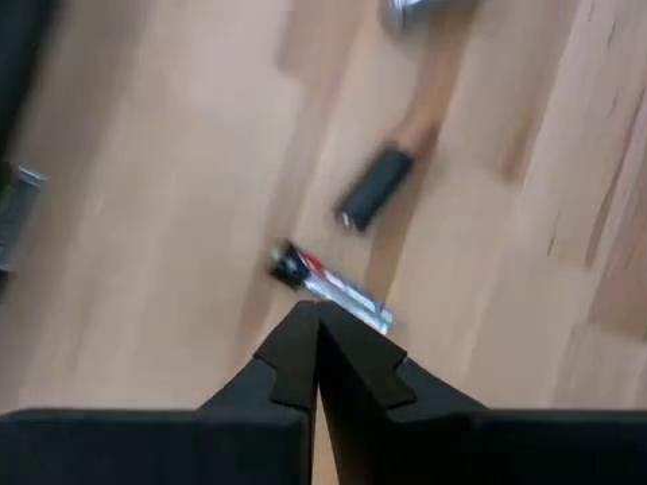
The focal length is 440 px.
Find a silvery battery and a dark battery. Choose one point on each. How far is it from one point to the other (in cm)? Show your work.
Silvery battery: pixel (334, 282), depth ≈ 15.5 cm
Dark battery: pixel (376, 189), depth ≈ 14.9 cm
Offset across the image ≈ 3.5 cm
Depth offset = 15.5 − 14.9 = 0.6 cm
Straight-line distance = √(offset across the image² + depth offset²) = √(3.5² + 0.6²) = 3.6 cm
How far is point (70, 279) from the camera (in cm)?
13.7
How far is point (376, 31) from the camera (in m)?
0.157
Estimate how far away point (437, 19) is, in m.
0.162
